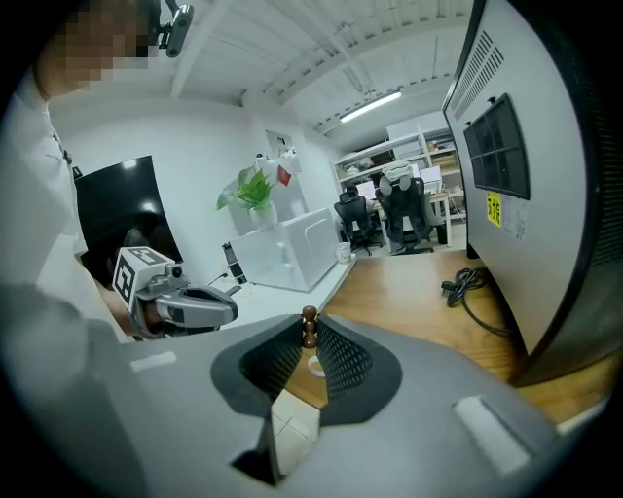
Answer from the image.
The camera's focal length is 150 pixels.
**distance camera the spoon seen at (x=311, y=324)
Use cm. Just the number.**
10.3

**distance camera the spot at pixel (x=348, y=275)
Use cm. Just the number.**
59.0

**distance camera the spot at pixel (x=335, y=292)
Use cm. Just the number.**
50.8

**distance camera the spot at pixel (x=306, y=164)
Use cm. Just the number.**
224.8

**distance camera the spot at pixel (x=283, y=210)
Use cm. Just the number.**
122.6

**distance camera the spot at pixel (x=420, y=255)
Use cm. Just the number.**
52.6

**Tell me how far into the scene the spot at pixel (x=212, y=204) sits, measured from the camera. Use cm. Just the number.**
117.8

